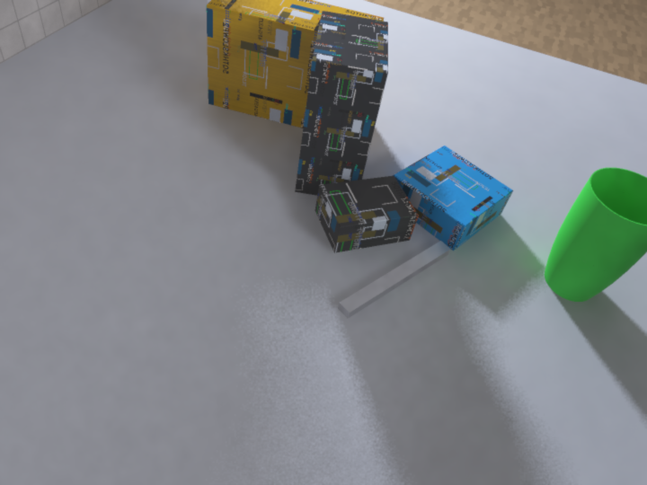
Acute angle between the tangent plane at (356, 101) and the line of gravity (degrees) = 0
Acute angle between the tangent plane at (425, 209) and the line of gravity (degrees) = 0
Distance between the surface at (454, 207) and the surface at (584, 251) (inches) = 6
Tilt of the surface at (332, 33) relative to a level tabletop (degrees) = 0
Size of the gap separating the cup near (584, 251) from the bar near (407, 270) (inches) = 4
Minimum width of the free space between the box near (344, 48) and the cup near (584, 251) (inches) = 8
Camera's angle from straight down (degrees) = 44
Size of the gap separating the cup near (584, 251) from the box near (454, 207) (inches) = 3
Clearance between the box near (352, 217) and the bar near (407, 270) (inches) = 1
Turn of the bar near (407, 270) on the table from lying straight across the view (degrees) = 40
